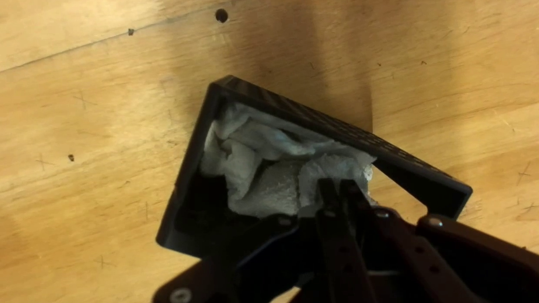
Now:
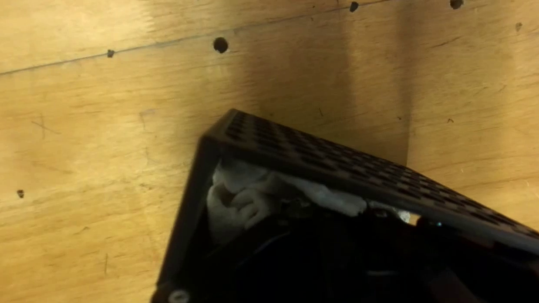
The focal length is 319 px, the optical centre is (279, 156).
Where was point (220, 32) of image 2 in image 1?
[220, 4]
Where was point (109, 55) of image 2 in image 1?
[130, 33]
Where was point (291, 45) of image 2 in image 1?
[281, 10]
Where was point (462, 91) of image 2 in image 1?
[431, 36]
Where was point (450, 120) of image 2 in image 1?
[423, 62]
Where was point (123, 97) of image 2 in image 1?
[145, 69]
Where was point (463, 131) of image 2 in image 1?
[435, 71]
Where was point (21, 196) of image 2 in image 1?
[72, 160]
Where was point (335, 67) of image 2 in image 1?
[319, 25]
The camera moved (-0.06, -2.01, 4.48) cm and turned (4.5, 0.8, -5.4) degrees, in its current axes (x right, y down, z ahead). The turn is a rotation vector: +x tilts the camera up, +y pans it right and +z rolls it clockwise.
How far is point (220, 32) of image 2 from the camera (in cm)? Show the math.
Same point in image 1: (220, 4)
Lens distortion: small
Without the rotation = (220, 4) rotated by (-4.5, -0.8, 5.4) degrees = (230, 28)
Shift in x = 230 − 220 = 10 px
Pixels from centre = 230 − 279 = -49 px
Depth = (focal length × move right − pixels from centre × move ahead) ÷ shift = (319 × (-0.06) − (-49) × 4.48) ÷ 10 = (-19.14 − (-219.52)) ÷ 10 = 200.38 ÷ 10 = 20.0 cm
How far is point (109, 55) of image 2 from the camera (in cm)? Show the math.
Same point in image 1: (130, 33)
Lens distortion: small
Without the rotation = (130, 33) rotated by (-4.5, -0.8, 5.4) degrees = (140, 47)
Shift in x = 140 − 109 = 31 px
Pixels from centre = 140 − 279 = -139 px
Depth = (focal length × move right − pixels from centre × move ahead) ÷ shift = (319 × (-0.06) − (-139) × 4.48) ÷ 31 = (-19.14 − (-622.72)) ÷ 31 = 603.58 ÷ 31 = 19.5 cm
